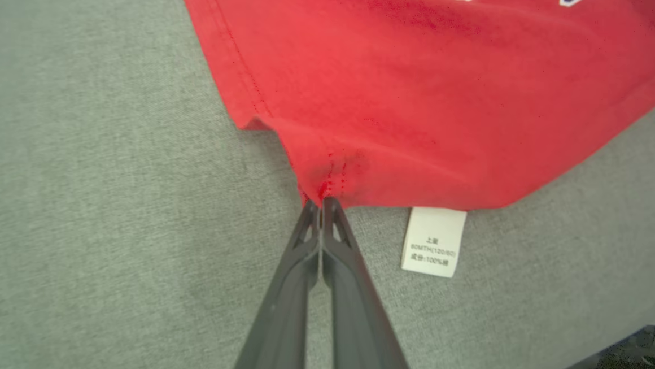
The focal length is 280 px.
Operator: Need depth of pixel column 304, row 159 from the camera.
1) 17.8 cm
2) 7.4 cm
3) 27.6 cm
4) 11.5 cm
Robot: 4)
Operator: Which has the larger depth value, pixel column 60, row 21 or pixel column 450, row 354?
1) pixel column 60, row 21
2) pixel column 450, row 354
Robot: 1)
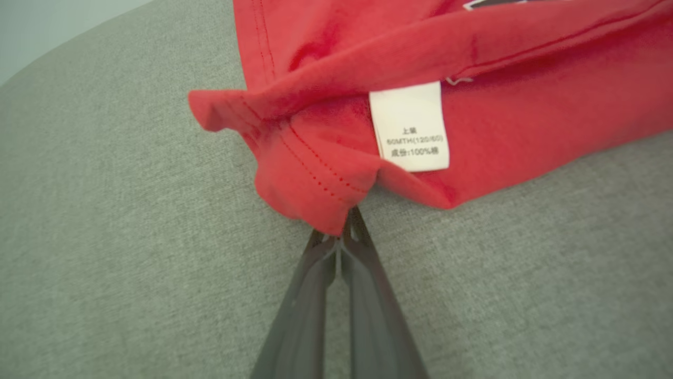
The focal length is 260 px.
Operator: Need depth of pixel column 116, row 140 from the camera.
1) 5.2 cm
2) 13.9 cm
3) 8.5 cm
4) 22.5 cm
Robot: 2)
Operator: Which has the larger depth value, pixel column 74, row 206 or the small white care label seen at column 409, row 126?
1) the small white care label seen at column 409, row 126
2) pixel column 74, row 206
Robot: 2)
